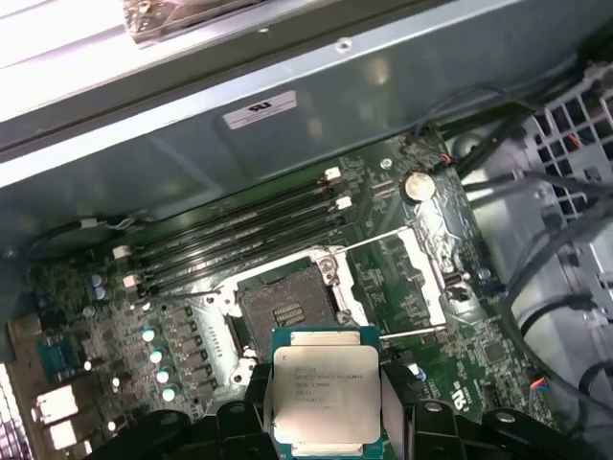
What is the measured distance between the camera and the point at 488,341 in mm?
256

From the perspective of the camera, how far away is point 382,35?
117 mm

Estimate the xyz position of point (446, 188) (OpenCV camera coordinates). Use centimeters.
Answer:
(9.9, -3.2, 26.4)

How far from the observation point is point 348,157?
266 millimetres

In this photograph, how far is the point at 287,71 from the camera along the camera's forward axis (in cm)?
11.7

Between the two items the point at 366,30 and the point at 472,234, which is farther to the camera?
the point at 472,234

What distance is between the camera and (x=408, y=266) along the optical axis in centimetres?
26.0

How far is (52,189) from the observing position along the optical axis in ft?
0.541

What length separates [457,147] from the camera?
28.1 centimetres

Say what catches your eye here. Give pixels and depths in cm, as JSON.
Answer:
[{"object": "green motherboard", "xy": [479, 356], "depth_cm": 25.5}, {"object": "cpu cover", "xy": [426, 273], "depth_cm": 25.9}]

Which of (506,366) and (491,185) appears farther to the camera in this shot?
(491,185)

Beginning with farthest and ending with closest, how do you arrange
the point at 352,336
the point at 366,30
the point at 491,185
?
the point at 491,185
the point at 352,336
the point at 366,30

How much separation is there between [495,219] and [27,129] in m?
0.276

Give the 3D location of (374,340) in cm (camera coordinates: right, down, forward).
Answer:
(2.9, 4.4, 15.8)

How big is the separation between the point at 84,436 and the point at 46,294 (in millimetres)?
97

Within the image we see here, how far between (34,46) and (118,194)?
186mm

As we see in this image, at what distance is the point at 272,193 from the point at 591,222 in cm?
18.4

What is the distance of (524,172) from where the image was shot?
0.274 m
